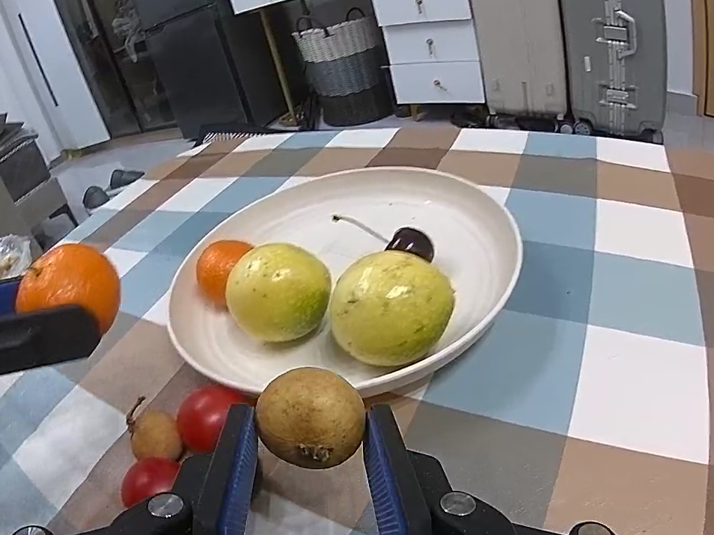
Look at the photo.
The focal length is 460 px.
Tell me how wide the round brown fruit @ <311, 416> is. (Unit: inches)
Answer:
1.1 inches
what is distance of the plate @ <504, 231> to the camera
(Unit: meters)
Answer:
0.231 meters
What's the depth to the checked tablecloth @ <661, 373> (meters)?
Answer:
0.160 meters
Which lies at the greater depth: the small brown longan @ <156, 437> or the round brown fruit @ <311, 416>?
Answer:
the small brown longan
